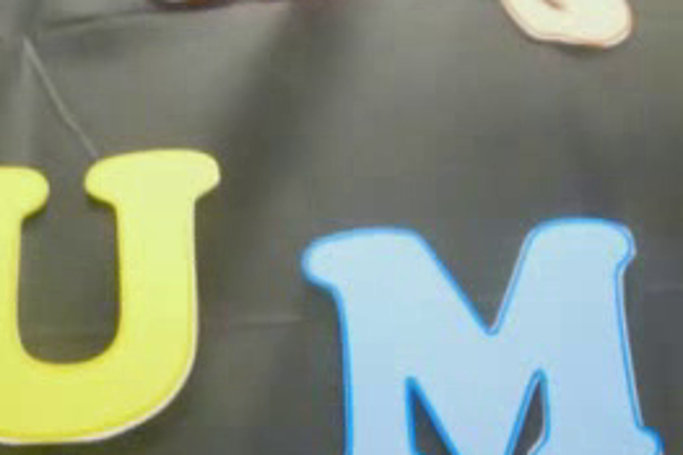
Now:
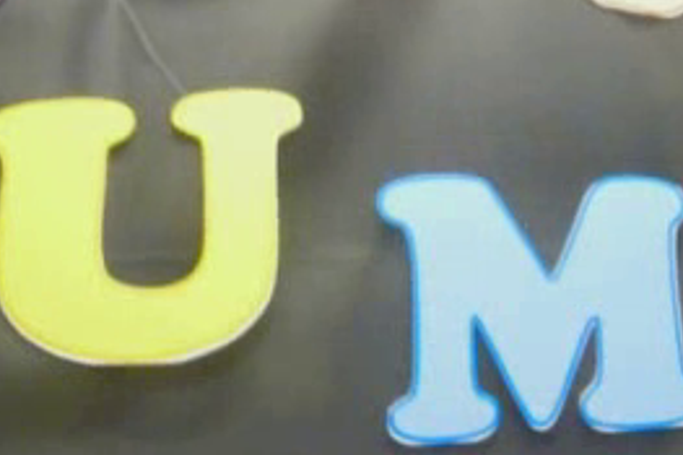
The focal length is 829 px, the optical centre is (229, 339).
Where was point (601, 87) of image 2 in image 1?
[537, 124]
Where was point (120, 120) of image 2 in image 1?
[33, 189]
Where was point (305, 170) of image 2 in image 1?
[226, 231]
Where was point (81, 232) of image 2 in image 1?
out of view
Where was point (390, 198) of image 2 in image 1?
[317, 257]
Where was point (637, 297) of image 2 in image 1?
[583, 346]
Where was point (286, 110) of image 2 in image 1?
[203, 170]
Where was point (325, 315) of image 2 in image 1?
[254, 383]
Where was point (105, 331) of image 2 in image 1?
[24, 409]
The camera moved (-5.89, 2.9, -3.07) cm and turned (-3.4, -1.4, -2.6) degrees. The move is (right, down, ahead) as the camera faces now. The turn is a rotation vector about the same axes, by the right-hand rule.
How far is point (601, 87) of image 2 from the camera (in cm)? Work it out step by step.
In image 1: (537, 124)
Lens distortion: too large to triangulate
Depth by eye ≈ 89.7 cm
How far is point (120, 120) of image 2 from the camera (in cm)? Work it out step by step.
In image 1: (33, 189)
Lens distortion: too large to triangulate
Depth by eye ≈ 88.6 cm
